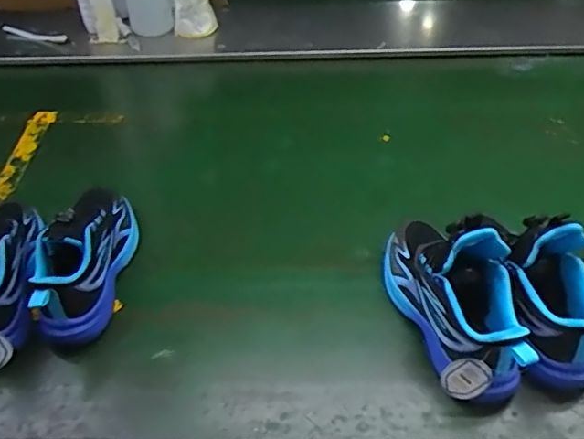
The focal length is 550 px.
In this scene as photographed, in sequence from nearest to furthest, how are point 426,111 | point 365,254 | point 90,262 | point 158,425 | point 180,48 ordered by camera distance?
point 158,425 < point 90,262 < point 365,254 < point 426,111 < point 180,48

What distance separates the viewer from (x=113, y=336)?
643mm

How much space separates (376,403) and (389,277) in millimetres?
156

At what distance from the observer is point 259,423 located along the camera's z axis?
573mm

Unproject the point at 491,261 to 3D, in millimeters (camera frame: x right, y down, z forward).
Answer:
(212, 44, 597)

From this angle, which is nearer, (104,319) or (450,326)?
(450,326)

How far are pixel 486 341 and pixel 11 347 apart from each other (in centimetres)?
50.2

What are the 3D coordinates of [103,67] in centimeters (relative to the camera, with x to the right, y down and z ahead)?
(-37.3, -30.2, 106.9)

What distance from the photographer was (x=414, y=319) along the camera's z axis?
65.8 centimetres

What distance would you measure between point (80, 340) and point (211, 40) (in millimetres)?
740

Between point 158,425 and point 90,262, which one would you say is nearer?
point 158,425

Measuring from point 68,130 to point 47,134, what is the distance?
36 millimetres

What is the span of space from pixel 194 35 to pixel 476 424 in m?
0.922

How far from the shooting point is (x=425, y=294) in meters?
0.617

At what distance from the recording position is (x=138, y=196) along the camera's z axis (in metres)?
0.798

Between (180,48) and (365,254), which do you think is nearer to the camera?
(365,254)

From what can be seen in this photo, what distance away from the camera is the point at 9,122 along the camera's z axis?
94.3 centimetres

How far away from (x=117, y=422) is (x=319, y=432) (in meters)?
0.209

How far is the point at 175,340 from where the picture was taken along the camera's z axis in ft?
2.105

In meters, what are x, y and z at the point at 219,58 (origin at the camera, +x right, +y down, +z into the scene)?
(-0.146, -0.325, 1.099)

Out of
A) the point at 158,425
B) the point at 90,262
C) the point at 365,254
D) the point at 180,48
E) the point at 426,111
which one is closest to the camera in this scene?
the point at 158,425

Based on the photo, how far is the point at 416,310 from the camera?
2.148 feet

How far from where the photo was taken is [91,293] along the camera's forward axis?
2.038 feet
